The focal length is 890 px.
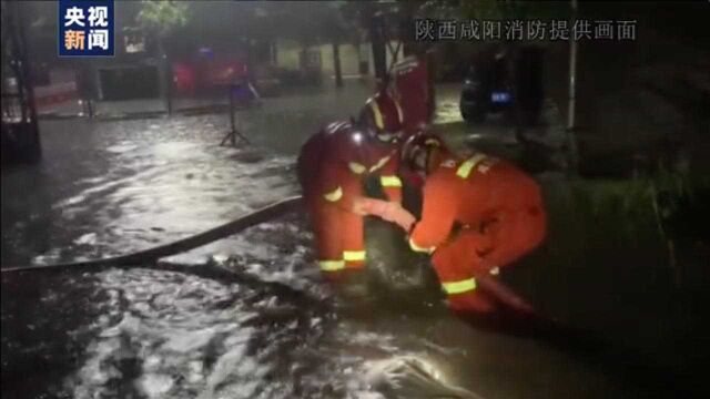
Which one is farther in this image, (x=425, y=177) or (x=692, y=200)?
(x=425, y=177)

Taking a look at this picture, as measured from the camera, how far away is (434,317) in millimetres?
5656

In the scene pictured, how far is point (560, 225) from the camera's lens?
227 inches

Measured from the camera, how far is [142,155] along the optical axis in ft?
48.0

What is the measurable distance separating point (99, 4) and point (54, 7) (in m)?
1.03

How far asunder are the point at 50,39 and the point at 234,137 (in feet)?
27.7

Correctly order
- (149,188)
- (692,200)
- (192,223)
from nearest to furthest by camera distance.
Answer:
1. (692,200)
2. (192,223)
3. (149,188)

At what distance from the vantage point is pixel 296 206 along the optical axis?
8.87 metres

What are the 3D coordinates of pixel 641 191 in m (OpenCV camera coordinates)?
(1.59, -0.05, 4.97)

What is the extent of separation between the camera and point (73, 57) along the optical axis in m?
4.32

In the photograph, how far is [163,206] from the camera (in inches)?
416

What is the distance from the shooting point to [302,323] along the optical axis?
589 centimetres

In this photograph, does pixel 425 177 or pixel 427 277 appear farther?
pixel 427 277

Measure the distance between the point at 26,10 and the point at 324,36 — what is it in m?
7.88

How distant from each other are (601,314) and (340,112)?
6.88 metres

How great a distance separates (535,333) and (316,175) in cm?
187

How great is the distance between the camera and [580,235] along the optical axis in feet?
18.6

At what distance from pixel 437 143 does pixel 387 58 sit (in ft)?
4.80

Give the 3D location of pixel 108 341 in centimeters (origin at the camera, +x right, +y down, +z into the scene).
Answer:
(-160, 92, 580)

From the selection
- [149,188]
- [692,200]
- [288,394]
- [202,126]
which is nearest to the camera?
[692,200]

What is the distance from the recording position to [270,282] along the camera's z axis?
23.0ft

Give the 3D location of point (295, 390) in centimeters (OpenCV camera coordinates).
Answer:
(-31, 101, 475)

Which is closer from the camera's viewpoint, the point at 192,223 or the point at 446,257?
the point at 446,257
